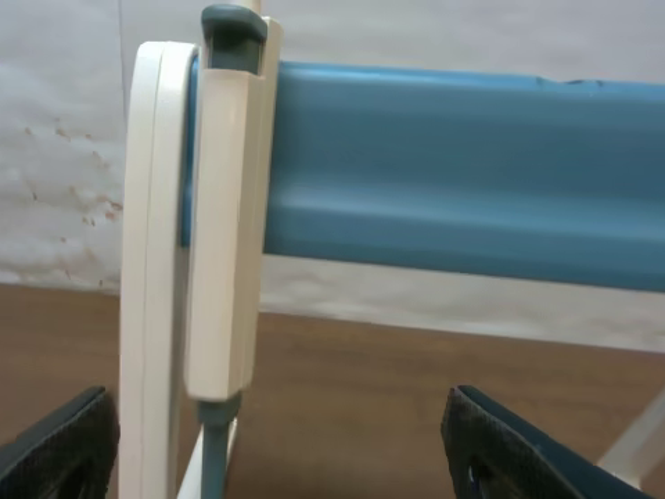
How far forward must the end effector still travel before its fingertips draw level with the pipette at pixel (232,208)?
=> 62mm
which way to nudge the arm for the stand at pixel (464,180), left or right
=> right
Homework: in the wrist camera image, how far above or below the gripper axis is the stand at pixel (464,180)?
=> up: 20mm
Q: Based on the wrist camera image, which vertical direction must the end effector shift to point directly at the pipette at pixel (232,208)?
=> up
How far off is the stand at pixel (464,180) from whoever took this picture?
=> 160mm
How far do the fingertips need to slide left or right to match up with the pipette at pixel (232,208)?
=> left: 17mm
